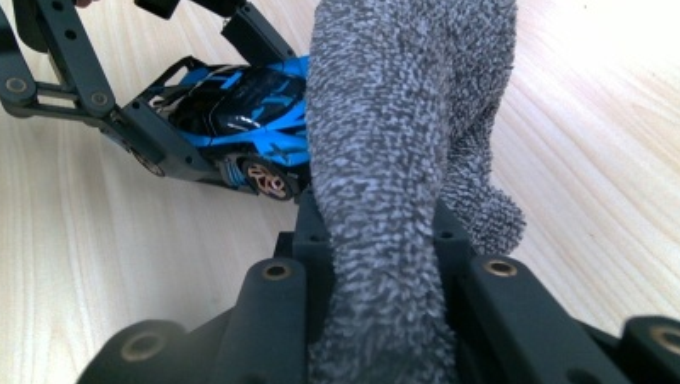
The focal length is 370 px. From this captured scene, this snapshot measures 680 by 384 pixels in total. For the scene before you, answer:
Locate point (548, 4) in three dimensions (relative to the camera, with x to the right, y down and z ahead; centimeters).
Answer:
(15.7, -14.2, 28.0)

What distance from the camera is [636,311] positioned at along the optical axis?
0.172 meters

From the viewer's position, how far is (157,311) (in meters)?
0.185

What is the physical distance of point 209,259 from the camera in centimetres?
19.7

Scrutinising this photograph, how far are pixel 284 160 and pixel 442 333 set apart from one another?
0.265 feet

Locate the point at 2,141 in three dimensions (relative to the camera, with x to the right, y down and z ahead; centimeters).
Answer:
(-23.4, -3.5, 24.8)

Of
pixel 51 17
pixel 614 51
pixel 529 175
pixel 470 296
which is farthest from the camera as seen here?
pixel 614 51

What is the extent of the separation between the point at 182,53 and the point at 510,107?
9.43 inches

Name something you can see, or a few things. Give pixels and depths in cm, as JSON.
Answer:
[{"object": "grey fuzzy cloth", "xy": [398, 175], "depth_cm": 7.8}]

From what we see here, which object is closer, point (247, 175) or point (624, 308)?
point (247, 175)

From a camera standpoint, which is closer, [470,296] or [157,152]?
[470,296]

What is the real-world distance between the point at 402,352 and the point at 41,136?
0.292 meters

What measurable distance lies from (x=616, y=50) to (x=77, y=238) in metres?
0.363

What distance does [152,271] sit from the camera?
0.642 ft

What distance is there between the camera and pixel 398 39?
8.9 cm

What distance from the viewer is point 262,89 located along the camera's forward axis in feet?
0.502

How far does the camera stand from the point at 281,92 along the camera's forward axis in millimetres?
151

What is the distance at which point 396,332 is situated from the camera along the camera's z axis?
0.216 ft
